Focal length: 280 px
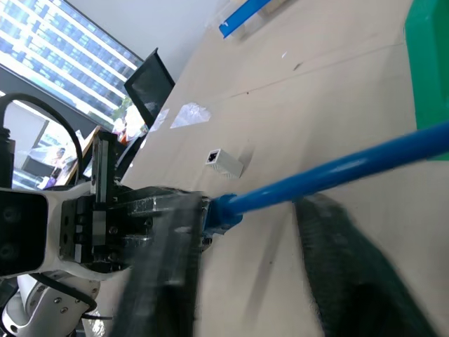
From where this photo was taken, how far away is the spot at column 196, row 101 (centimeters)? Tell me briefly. Roughly 52.7 centimetres.
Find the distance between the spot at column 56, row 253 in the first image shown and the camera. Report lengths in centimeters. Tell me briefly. Depth: 16.1 centimetres.
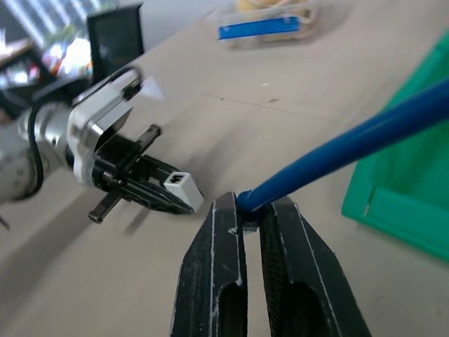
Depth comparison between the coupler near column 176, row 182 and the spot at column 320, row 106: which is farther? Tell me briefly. the spot at column 320, row 106
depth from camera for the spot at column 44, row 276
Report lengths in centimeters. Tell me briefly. Estimated at 27.1 centimetres.
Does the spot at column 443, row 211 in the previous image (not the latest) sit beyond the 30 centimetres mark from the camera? no
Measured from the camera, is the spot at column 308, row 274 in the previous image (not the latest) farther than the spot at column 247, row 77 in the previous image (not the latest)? no
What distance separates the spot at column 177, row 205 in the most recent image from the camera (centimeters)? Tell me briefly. Around 24.1 centimetres.
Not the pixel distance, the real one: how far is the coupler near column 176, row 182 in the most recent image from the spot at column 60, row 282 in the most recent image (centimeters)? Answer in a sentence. They're about 15.0 centimetres apart.
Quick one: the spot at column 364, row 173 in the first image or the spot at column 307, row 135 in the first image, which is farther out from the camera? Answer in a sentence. The spot at column 307, row 135 in the first image is the more distant one.
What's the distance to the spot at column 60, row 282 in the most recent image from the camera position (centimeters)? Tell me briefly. 25.9 centimetres.
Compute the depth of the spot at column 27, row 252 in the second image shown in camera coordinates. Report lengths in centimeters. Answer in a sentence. The spot at column 27, row 252 in the second image shown sits about 30.2 centimetres away.
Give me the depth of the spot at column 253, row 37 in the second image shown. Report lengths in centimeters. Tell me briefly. Close to 52.9 centimetres.
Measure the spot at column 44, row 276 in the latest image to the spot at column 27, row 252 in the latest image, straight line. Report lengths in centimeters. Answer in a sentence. They're about 5.2 centimetres apart.
